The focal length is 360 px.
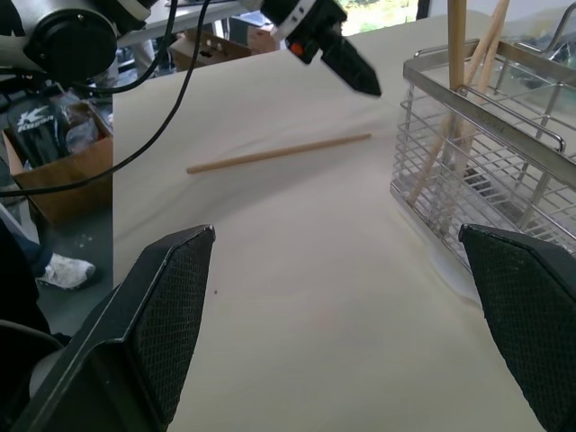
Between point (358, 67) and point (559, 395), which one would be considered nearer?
point (559, 395)

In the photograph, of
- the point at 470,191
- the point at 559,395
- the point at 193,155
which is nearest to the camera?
the point at 559,395

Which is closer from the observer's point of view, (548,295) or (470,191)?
(548,295)

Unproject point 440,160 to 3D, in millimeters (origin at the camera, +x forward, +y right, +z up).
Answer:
(251, 111, 39)

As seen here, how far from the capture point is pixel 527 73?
249 millimetres

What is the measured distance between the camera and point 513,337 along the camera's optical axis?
7.6cm

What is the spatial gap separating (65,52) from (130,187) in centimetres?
17.5

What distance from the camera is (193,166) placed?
1.444 feet

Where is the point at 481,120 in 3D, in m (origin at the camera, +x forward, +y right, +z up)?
(0.207, 0.115, 0.056)

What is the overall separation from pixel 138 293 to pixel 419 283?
0.888 ft

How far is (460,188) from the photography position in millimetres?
251

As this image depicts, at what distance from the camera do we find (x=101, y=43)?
0.939ft

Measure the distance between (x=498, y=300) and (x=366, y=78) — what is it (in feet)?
1.035

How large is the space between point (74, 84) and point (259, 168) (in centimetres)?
20.3

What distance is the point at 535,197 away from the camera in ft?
0.607

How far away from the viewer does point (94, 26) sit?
0.276 metres

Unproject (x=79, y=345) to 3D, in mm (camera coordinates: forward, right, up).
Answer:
(55, -32, -20)

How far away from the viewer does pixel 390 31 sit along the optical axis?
2.417 feet

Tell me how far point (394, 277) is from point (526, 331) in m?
0.232

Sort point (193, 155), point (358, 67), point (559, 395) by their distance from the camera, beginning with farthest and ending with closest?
point (193, 155) → point (358, 67) → point (559, 395)

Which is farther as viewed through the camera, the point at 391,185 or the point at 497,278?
the point at 391,185

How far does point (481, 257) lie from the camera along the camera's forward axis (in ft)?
0.298
